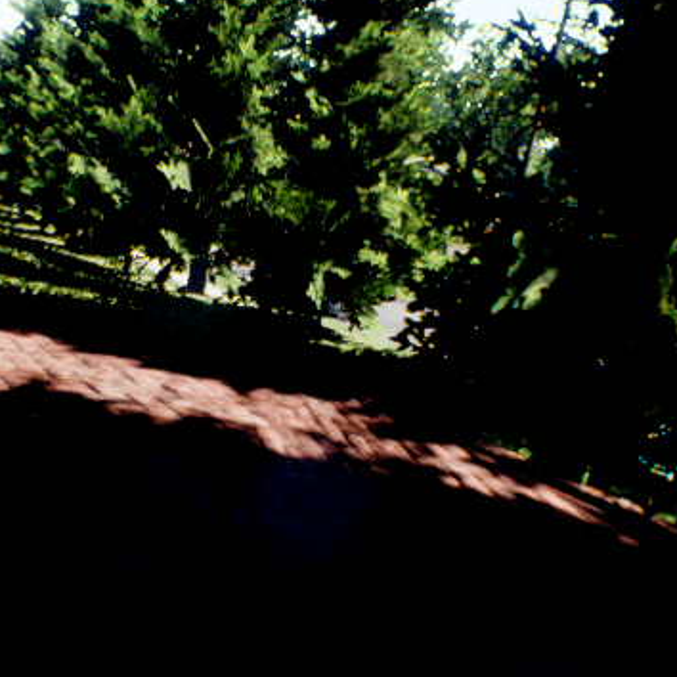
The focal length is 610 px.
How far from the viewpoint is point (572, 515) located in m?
4.53

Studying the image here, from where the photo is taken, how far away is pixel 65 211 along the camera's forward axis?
2216cm

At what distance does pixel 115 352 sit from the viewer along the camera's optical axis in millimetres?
5556

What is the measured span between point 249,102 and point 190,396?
11.0m

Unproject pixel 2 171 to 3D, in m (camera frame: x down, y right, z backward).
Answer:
(-8.83, -17.80, -30.64)

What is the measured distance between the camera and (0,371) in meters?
4.44

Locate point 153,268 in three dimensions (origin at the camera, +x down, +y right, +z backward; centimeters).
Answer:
(-268, -727, -2319)

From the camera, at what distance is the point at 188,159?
45.3ft

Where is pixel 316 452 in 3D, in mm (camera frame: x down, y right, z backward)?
(818, -181, -4325)

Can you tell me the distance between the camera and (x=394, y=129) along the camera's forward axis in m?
10.2

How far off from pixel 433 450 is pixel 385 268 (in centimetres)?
506

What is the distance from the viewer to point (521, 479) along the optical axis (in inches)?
193

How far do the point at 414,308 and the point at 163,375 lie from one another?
2.66 m

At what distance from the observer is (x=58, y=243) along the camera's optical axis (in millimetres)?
26188

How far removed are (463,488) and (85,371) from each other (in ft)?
10.2

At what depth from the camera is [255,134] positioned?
44.3ft

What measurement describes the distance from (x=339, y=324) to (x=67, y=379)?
14.0 meters

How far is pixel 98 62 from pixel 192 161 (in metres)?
11.8
